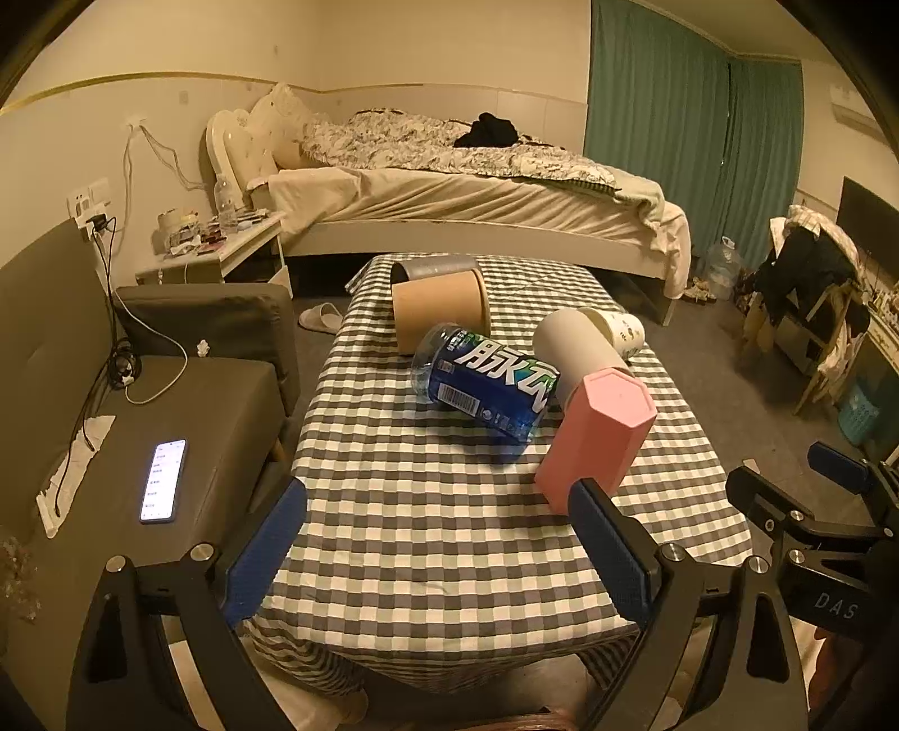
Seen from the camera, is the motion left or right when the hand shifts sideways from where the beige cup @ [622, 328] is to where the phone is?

Left

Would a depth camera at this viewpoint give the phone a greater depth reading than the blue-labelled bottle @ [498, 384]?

Yes

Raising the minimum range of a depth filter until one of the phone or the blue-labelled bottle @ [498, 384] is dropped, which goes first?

The blue-labelled bottle

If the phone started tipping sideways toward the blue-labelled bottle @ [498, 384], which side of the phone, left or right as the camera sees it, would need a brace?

Right

